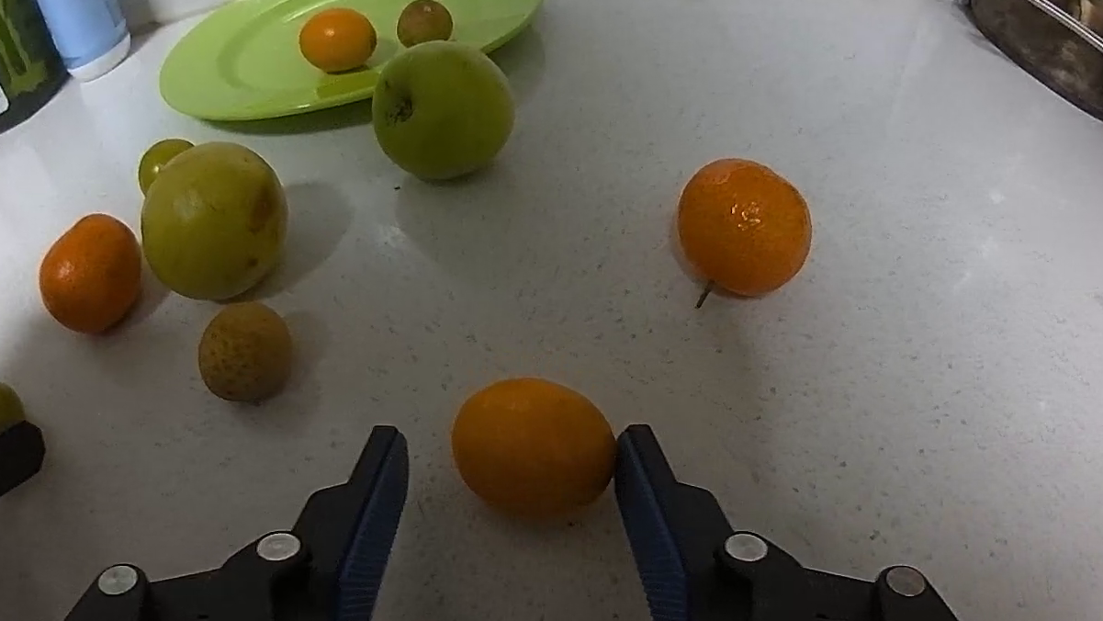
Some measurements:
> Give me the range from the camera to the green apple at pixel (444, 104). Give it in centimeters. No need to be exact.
17 cm
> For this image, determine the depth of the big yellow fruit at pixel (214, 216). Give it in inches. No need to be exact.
6 in
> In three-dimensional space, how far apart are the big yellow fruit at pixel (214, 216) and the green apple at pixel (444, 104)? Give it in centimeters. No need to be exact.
8 cm
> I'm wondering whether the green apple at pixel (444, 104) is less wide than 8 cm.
yes
